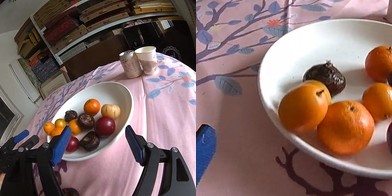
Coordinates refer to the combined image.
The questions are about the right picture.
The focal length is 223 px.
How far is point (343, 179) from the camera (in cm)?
16.8
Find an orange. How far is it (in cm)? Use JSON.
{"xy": [303, 106], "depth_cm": 15.7}
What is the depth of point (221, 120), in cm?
21.6
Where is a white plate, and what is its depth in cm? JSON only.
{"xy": [341, 34], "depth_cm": 32.7}
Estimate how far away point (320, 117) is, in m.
0.16
